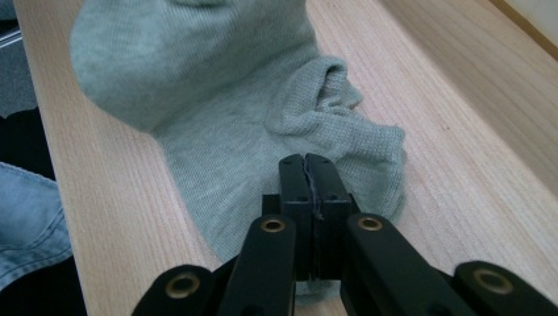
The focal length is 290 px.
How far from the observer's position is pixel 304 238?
69mm

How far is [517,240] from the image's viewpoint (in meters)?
0.102

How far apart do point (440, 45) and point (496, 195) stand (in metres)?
0.070

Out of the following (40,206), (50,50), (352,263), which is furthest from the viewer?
(40,206)

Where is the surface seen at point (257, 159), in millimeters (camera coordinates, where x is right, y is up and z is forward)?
(-8, -1, 106)

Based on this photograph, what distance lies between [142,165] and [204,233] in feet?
0.152

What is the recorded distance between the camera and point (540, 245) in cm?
10.1

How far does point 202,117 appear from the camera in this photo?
0.369ft

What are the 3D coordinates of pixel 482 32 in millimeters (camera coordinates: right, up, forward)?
(94, 58, 131)

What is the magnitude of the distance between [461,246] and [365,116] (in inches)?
2.40

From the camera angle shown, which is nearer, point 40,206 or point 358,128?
point 358,128

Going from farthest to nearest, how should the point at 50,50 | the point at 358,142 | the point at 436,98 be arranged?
the point at 50,50 > the point at 436,98 > the point at 358,142

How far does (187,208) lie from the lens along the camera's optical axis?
0.373 feet

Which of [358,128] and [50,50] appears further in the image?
[50,50]

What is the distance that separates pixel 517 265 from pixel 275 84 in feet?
0.356

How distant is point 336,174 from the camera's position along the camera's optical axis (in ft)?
0.257

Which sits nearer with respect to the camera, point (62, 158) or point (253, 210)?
point (253, 210)

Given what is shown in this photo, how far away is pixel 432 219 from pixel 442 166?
0.071ft

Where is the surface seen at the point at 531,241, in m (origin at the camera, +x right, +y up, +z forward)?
(0.090, -0.030, 0.101)

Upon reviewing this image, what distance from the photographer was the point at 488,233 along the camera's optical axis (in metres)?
0.103

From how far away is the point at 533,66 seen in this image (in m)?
0.123

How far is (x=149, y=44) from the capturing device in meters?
0.091

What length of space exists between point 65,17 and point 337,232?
0.188m
